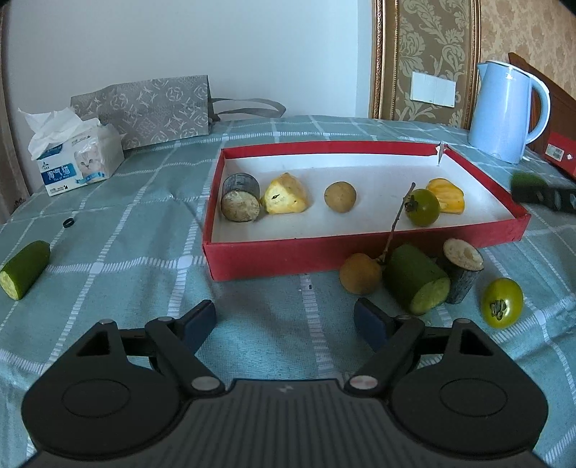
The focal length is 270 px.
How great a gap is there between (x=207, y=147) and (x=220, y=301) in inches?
12.72

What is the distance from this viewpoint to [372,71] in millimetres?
600

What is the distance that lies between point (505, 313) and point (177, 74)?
33.42 inches

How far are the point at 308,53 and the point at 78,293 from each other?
78.2cm

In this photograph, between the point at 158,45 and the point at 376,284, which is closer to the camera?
the point at 376,284

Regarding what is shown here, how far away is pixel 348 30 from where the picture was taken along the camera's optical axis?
0.601m

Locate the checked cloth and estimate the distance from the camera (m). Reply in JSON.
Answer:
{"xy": [119, 252], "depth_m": 0.210}

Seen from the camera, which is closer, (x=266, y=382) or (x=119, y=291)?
(x=266, y=382)

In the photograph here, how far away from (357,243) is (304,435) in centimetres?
14.0

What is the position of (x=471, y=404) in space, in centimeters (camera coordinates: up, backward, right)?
(-3.9, -4.3, 4.3)

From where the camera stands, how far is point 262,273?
18.3 centimetres

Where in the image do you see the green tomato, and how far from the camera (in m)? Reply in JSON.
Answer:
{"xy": [502, 302], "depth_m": 0.129}

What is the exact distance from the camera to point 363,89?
26.55 inches

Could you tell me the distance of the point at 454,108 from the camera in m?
0.678

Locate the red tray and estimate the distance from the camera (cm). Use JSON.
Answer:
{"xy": [288, 257], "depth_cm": 17.4}

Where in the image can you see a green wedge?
[25,268]

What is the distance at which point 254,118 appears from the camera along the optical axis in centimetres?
57.0

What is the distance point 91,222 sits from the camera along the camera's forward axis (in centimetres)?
24.9

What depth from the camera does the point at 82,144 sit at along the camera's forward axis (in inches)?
11.69

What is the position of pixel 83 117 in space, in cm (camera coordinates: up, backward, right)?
(22.1, -34.8, -36.6)

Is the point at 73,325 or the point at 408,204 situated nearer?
the point at 73,325
